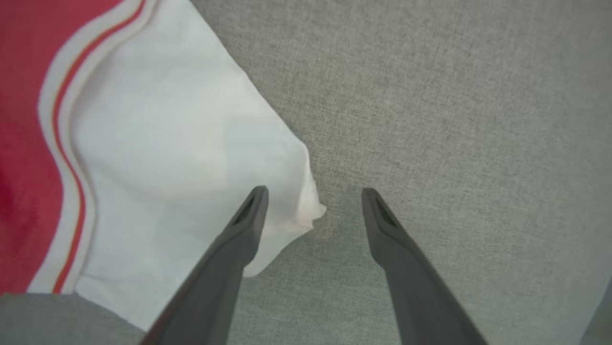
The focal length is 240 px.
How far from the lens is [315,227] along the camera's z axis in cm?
12.3

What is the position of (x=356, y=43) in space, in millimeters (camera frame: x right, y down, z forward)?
(25, -62, 113)

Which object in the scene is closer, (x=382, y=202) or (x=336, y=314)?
(x=382, y=202)

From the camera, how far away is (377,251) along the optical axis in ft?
0.279

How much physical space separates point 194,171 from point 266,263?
0.193 feet

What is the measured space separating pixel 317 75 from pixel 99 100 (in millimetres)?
98

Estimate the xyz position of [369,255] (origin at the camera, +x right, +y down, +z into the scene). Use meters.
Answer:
(0.035, 0.046, 0.130)

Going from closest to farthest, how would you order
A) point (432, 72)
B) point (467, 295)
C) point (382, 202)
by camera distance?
1. point (382, 202)
2. point (432, 72)
3. point (467, 295)

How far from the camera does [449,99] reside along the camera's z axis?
0.122 meters

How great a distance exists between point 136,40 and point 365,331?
191mm

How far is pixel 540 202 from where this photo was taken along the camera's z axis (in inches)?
5.55

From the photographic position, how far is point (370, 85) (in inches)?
4.57

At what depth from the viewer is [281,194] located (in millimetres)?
116

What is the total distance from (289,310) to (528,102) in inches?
7.09

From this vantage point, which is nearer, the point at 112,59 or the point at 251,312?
the point at 112,59

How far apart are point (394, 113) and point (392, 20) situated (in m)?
0.045

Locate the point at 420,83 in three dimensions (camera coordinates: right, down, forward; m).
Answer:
(0.059, -0.045, 0.119)

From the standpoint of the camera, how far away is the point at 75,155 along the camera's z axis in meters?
0.103

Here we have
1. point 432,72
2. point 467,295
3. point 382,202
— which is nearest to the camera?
point 382,202

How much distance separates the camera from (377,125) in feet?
0.390

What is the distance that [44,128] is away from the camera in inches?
3.85

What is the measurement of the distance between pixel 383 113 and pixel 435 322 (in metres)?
0.092
